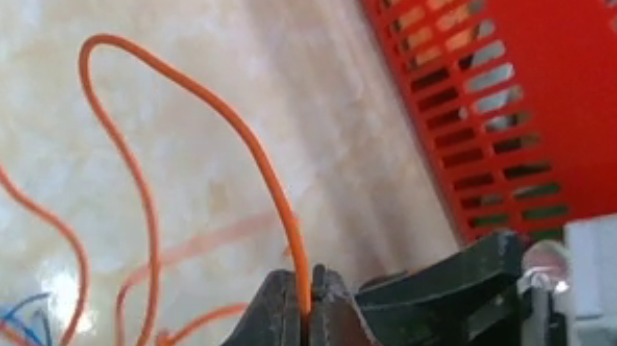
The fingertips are 29.8 cm off the work surface.
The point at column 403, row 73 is 2.0 cm above the work surface.
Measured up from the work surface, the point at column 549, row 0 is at 15.9 cm.
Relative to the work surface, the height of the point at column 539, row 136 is 11.0 cm.
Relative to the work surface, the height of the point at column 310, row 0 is 0.0 cm.
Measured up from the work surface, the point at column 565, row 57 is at 15.3 cm.
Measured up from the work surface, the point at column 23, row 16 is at 0.0 cm.
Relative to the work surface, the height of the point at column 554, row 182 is 10.7 cm.
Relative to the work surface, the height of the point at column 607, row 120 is 16.3 cm.
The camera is 42.1 cm above the work surface.
